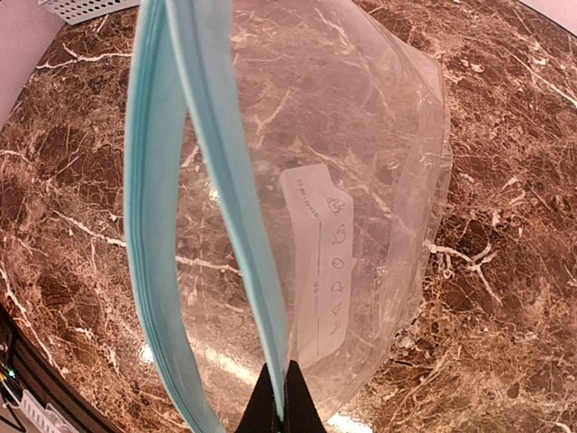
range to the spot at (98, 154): 32 cm
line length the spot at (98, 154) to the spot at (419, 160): 35 cm
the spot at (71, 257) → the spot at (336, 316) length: 30 cm
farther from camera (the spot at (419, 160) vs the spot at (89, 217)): the spot at (89, 217)
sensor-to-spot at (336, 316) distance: 24 cm
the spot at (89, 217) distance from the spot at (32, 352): 22 cm
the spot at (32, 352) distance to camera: 29 cm
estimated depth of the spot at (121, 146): 31 cm
